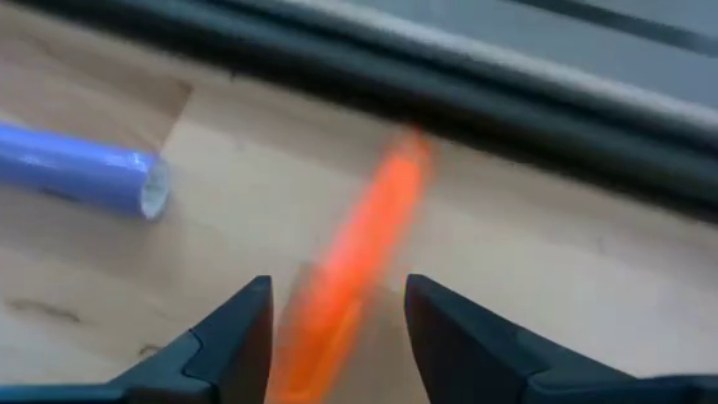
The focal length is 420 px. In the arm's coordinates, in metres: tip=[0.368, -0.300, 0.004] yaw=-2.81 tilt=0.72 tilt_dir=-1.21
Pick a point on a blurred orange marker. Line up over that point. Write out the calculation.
Blurred orange marker: pixel (348, 275)
Where the gripper would land: (344, 302)
Error right in the image ≈ 0.002 m
Error up in the image ≈ 0.008 m
Image right, in the arm's axes = (cos(yaw), sin(yaw)) = (cos(-2.81), sin(-2.81)) = (-0.946, -0.326)
Image up, in the arm's axes = (-sin(yaw), cos(yaw)) = (0.326, -0.946)
Move = error right × image right + error up × image up = 0.002 × (-0.946, -0.326) + 0.008 × (0.326, -0.946) = (0.001, -0.008) m
Target = tip + move = (0.368, -0.300) + (0.001, -0.008) = (0.369, -0.308) m
Length of the move = √(0.001² + (-0.008)²) = 0.008 m
Already lined up (within 0.02 m)? 0.008 < 0.02, so yes
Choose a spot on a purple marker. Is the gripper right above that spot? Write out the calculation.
Purple marker: pixel (29, 159)
Where the gripper would land: (344, 302)
Error right in the image ≈ -0.087 m
Error up in the image ≈ 0.035 m
Image right, in the arm's axes = (cos(yaw), sin(yaw)) = (cos(-2.81), sin(-2.81)) = (-0.946, -0.326)
Image up, in the arm's axes = (-sin(yaw), cos(yaw)) = (0.326, -0.946)
Move = error right × image right + error up × image up = -0.087 × (-0.946, -0.326) + 0.035 × (0.326, -0.946) = (0.094, -0.005) m
Target = tip + move = (0.368, -0.300) + (0.094, -0.005) = (0.462, -0.305) m
Length of the move = √(0.094² + (-0.005)²) = 0.094 m
Lined up (within 0.02 m)? 0.094 ≥ 0.02, so no
